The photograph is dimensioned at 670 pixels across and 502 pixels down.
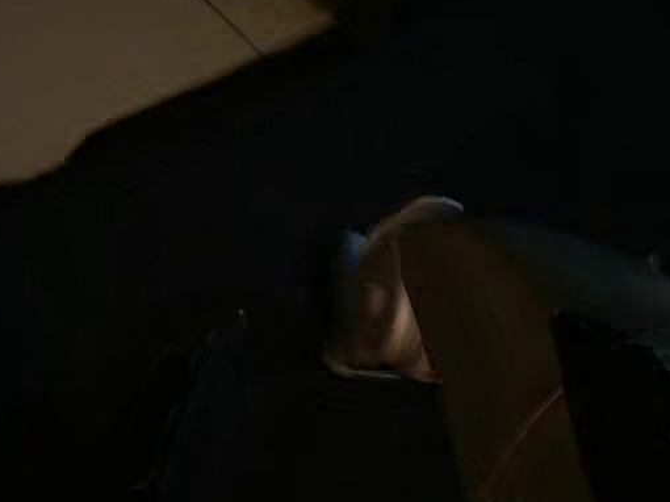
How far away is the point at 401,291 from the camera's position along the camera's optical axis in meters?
0.33

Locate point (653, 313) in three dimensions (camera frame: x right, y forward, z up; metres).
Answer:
(0.108, 0.178, -0.021)

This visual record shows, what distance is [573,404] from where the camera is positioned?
0.10 meters

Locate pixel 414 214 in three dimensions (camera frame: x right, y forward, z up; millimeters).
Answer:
(48, 324, 21)

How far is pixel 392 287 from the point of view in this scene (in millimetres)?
336

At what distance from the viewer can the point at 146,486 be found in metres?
0.07

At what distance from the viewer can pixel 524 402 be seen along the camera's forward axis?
0.15 m

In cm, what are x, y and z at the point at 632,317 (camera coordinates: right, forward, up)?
(9.8, 17.2, -2.2)

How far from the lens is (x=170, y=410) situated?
83 millimetres

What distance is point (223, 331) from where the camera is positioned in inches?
4.18

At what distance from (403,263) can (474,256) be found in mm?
69

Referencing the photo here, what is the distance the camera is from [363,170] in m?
0.59

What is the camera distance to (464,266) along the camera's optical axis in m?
0.23
